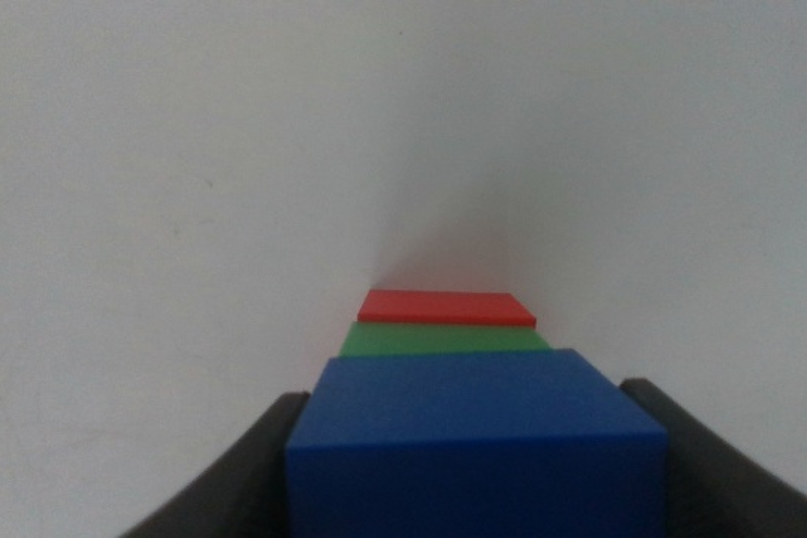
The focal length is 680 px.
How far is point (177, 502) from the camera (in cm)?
8.4
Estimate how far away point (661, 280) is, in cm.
25.1
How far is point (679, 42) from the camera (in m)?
0.246
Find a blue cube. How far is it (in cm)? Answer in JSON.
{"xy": [455, 446], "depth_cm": 10.2}
